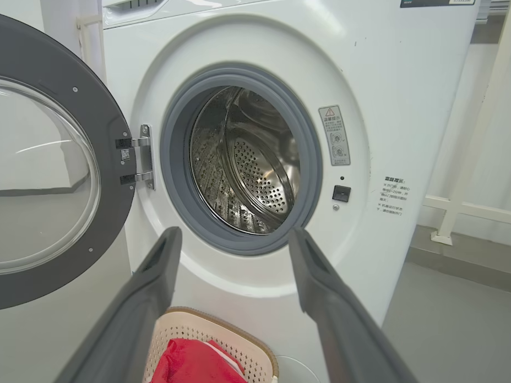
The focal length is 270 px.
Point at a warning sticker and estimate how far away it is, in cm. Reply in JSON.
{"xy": [333, 123], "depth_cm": 36.1}
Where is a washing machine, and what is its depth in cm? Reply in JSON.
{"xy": [260, 131], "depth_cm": 79.2}
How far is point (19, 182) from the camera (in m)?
0.402
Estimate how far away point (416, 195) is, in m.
0.315
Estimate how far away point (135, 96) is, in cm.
52.7
